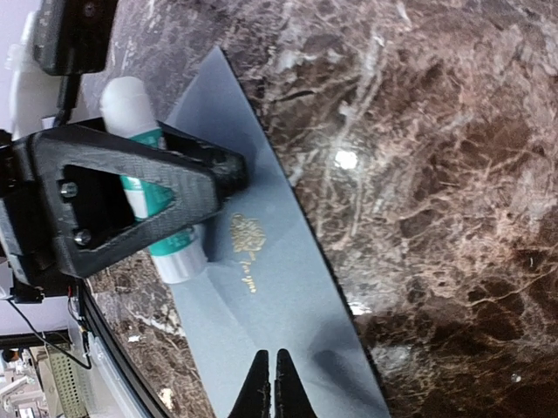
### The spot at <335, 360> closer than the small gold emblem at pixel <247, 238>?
Yes.

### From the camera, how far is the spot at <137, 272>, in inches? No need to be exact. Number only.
9

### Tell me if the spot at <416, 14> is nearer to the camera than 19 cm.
Yes.

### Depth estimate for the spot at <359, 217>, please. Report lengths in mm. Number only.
92

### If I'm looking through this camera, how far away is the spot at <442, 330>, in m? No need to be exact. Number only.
0.07

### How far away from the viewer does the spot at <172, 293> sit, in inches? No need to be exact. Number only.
7

